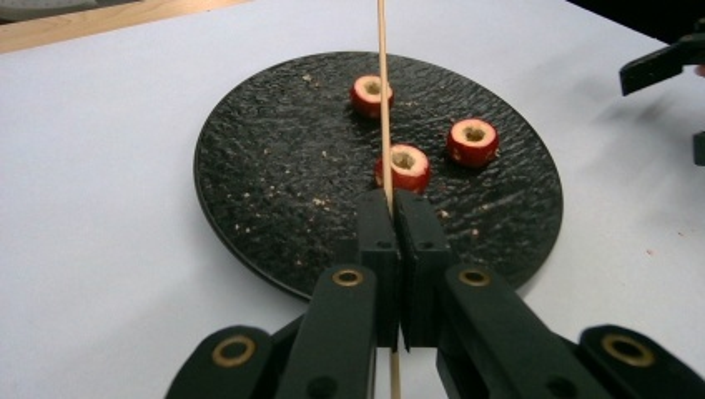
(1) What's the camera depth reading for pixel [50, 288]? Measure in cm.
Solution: 16.3
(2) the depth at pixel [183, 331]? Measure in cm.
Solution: 15.7
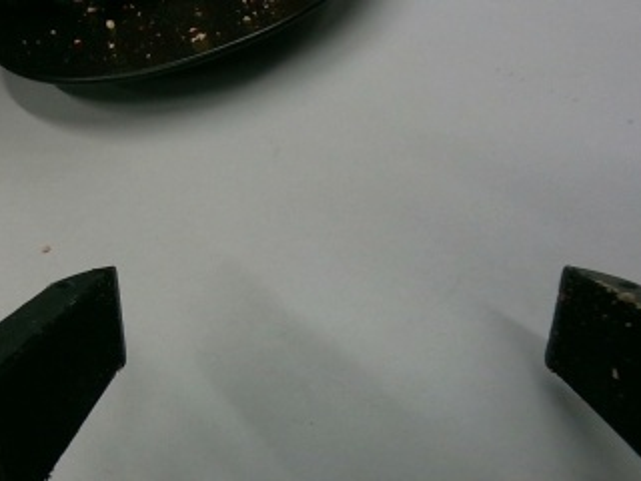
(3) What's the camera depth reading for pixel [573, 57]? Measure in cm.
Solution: 16.2
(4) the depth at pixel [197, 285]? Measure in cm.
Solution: 13.0
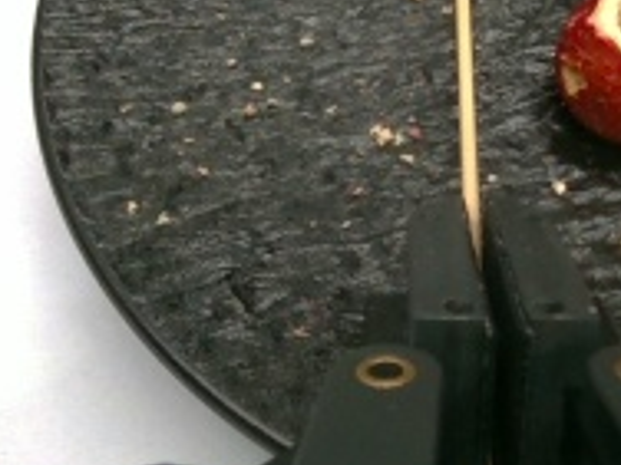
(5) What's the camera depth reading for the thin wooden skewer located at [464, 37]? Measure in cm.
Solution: 13.6
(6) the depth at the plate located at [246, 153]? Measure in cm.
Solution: 12.8
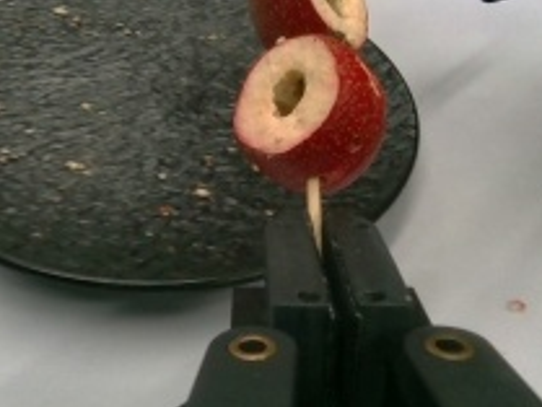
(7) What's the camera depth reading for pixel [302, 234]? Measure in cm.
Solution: 10.0
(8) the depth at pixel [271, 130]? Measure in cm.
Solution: 10.3
